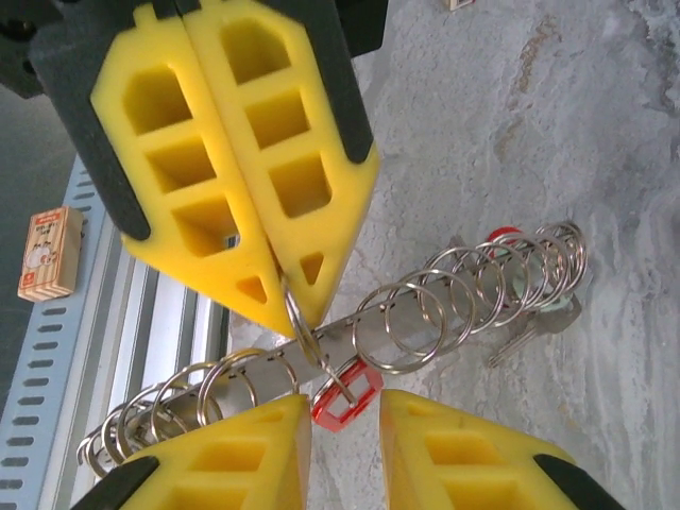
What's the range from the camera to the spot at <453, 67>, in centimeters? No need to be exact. 28 cm
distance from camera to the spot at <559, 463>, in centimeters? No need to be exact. 6 cm
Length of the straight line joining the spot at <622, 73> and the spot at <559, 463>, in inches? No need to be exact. 11 in
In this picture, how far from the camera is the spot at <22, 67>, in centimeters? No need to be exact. 9 cm
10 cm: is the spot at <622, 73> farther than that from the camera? Yes
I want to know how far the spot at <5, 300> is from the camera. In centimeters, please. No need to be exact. 28 cm
